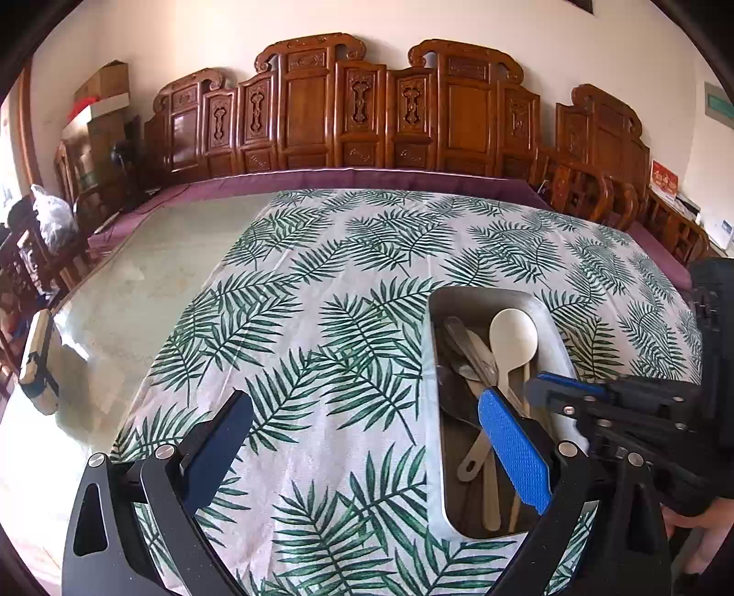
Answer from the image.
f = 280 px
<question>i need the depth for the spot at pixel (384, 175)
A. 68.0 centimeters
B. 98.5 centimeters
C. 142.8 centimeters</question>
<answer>B</answer>
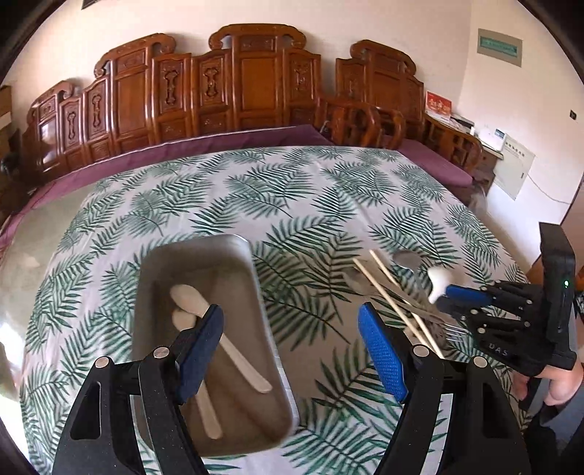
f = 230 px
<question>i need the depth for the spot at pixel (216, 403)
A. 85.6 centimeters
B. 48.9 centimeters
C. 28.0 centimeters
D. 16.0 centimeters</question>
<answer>D</answer>
